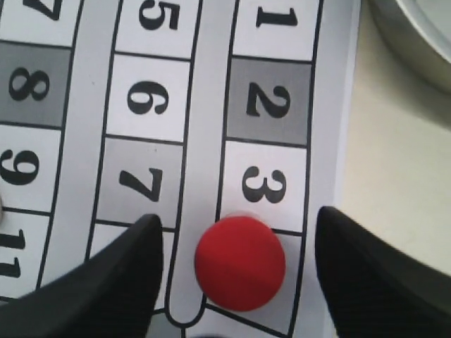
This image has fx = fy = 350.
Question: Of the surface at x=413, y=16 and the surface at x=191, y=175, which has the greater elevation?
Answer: The surface at x=413, y=16

